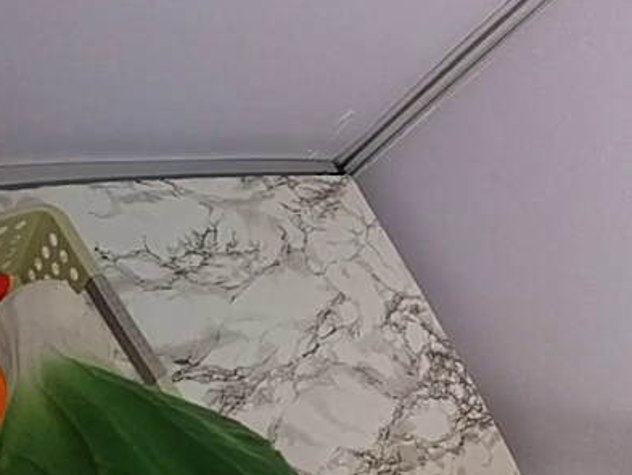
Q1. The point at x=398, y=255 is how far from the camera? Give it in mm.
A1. 794 millimetres.

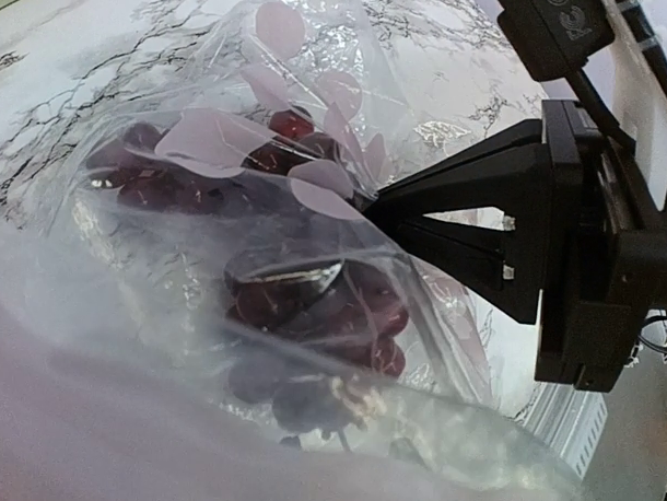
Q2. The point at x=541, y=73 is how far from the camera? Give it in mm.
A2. 76 millimetres.

